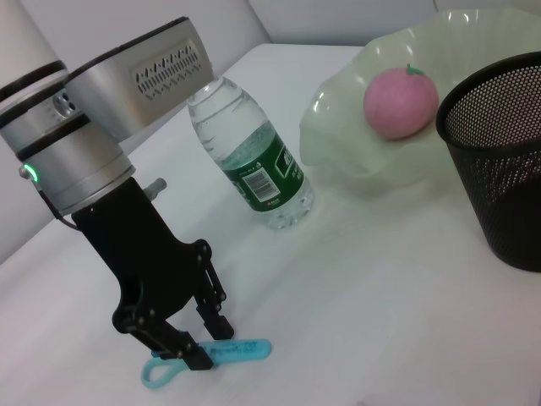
Operator: How far does the camera sit from the blue scissors (centimeters)? Round it. Tell me briefly.
Robot: 39 cm, roughly.
Operator: Is the breadth of the pink peach smaller than 10 cm?
Robot: yes
